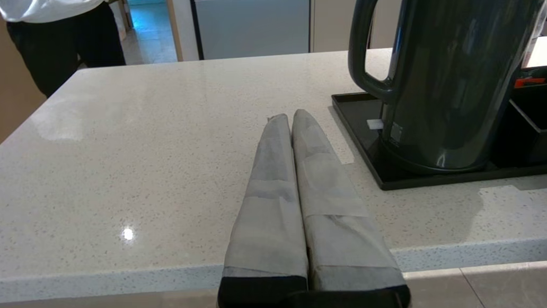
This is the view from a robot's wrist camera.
1. Is the distance from the camera to the black kettle tray near (359,124) greater than the distance to the matte-black kettle near (454,56)? True or false?
true
2. Which of these is closer to the viewer: the surface at (484,139) or the surface at (226,141)?
the surface at (484,139)
3. delta depth the surface at (42,108) vs the surface at (51,292)? Roughly is fine. Don't use digits.
twenty-nine centimetres
4. Would the surface at (49,220) be more than 72 centimetres from the camera in this shot? True or false?
false
5. For this image, is the surface at (386,107) less than 70 centimetres away from the camera? True or false?
true
6. What distance separates the surface at (386,175) from the camera? Roughly is fine. Don't use digits.
forty-five centimetres
